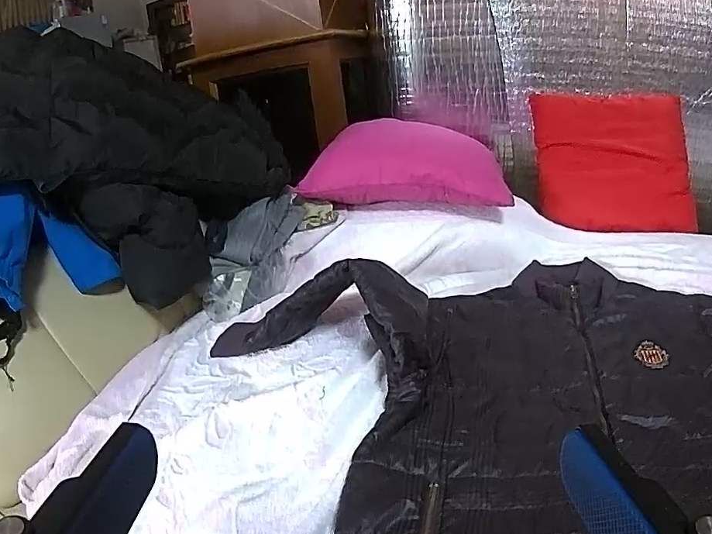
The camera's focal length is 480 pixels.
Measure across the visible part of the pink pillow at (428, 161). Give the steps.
Actual size ≈ 36.8 cm
Opposite edges: (316, 160), (498, 162)
Size in pixels = √((498 - 316)² + (162 - 160)²) = 182 px
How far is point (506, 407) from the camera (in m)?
0.49
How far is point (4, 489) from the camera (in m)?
0.48
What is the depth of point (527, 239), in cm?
84.1
